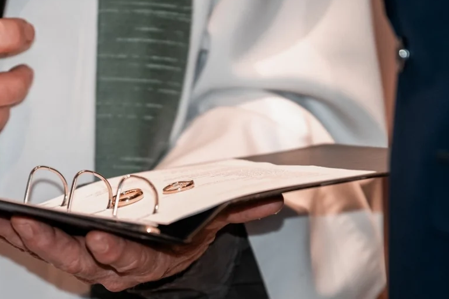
estimated depth of the white paper page near (203, 189) (m): 0.817
the white paper page near (203, 189) to the open binder near (124, 194) dist (m): 0.061
depth at the open binder near (124, 194) (m): 0.850
point (212, 86) depth value (m): 1.121
point (333, 22) z distance from camera (m): 1.128
distance camera to point (360, 131) (m): 1.149
